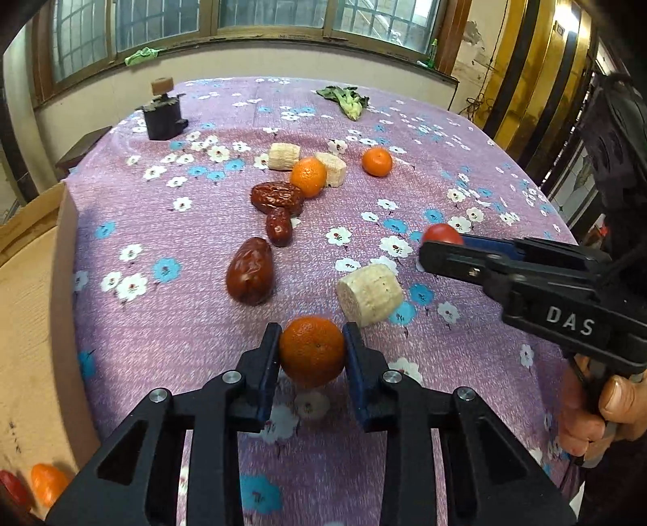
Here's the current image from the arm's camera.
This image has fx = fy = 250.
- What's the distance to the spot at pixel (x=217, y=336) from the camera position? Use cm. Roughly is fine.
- 14 cm
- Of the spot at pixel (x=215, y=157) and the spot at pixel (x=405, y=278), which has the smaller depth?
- The spot at pixel (x=405, y=278)
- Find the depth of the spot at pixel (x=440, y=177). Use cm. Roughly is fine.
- 28 cm
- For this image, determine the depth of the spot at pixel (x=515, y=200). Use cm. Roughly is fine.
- 31 cm
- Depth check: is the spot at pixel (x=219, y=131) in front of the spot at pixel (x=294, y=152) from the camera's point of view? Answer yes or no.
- No
